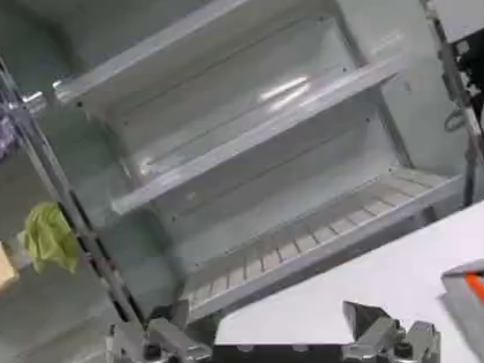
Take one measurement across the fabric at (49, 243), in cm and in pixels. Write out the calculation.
Actual span ≈ 17.9 cm
Endpoints: (32, 210), (62, 266)
Apparent span = √((62 − 32)² + (266 − 210)²) = 64 px
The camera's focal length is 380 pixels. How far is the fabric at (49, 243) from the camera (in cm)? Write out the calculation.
Distance from the camera = focal length × actual span ÷ apparent span = 380 × 17.9 ÷ 64 = 106.3 cm
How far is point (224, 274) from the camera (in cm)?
124.4
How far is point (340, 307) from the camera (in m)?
0.59
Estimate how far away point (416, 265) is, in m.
0.59
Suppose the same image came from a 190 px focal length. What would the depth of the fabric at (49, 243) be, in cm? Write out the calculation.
Distance from the camera = focal length × actual span ÷ apparent span = 190 × 17.9 ÷ 64 = 53.1 cm
